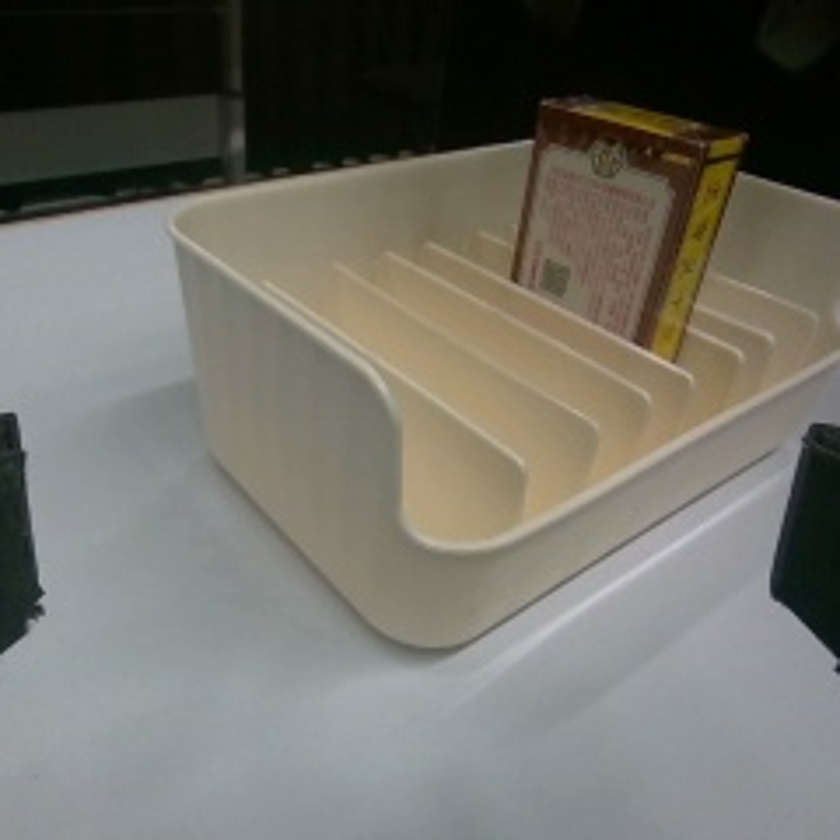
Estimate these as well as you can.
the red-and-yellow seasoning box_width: 6.5 cm
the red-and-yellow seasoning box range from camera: 24.1 cm
